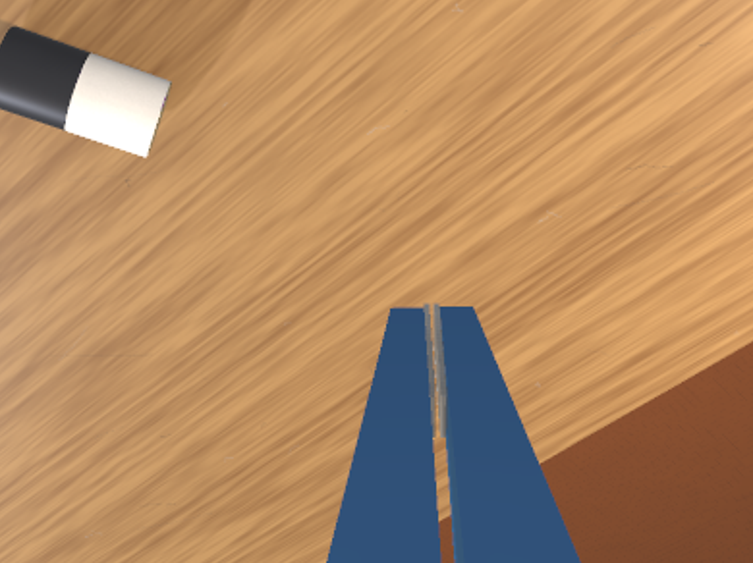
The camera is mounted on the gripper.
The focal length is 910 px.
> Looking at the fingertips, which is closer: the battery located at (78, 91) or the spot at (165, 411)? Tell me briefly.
The battery located at (78, 91) is the nearer one.
